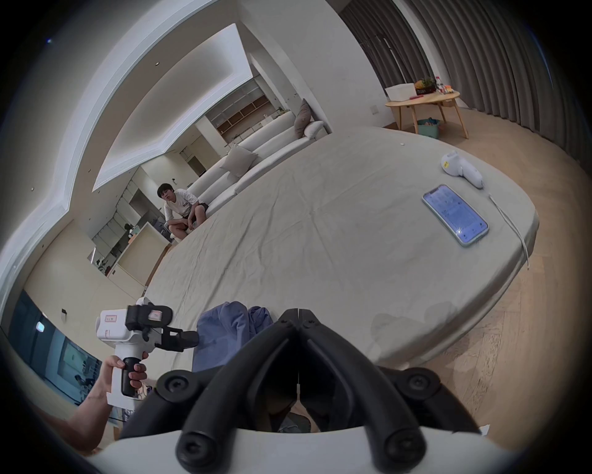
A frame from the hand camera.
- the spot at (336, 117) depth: 1.56 m
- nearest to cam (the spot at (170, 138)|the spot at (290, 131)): the spot at (290, 131)
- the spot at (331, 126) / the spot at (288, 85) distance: 2.29 m
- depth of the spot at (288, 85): 2.73 m
